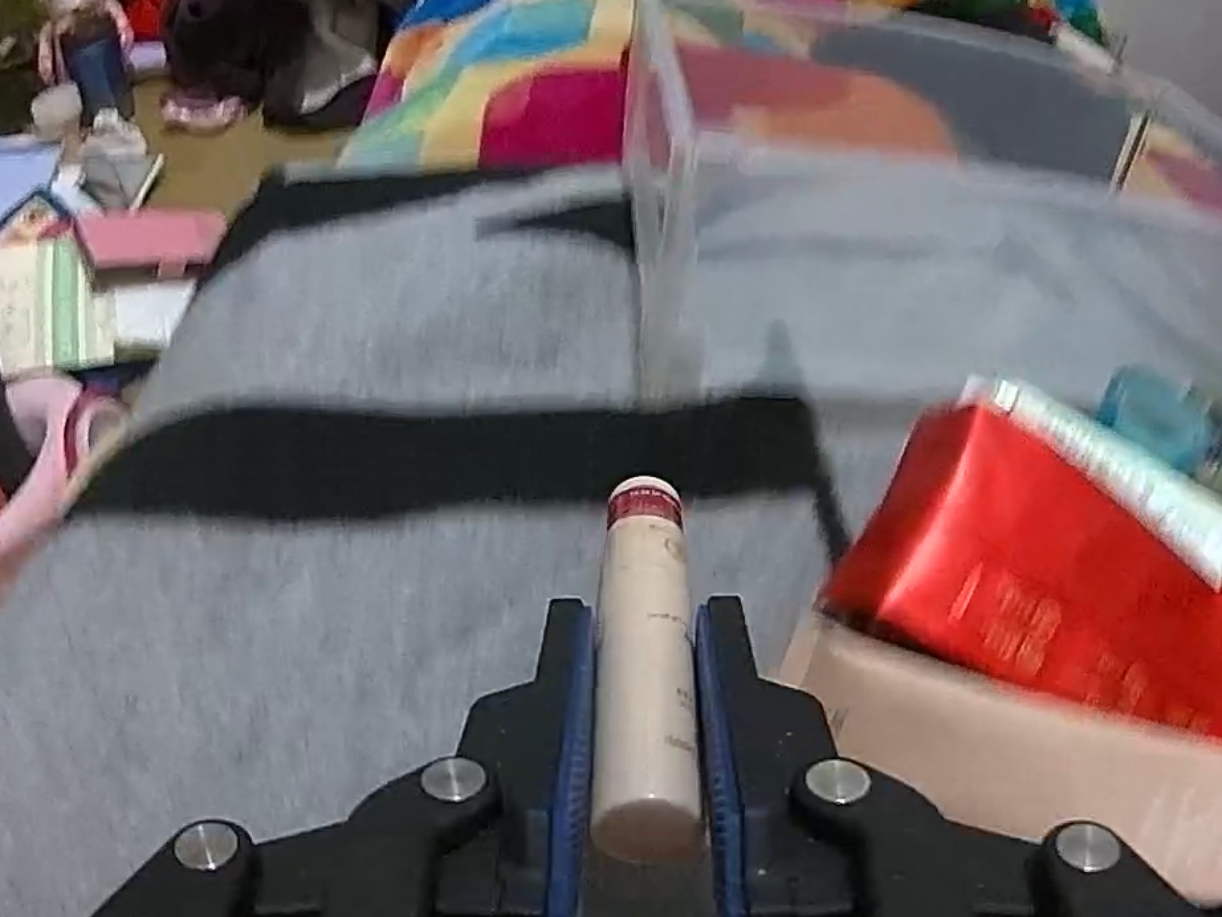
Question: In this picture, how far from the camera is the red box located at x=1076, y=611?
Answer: About 14.4 cm.

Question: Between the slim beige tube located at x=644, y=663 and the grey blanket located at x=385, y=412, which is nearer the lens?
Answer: It's the slim beige tube.

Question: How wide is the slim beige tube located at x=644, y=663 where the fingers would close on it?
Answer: 1.2 cm or so.

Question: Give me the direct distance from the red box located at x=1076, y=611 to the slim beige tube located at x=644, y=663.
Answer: 9.7 cm or so.

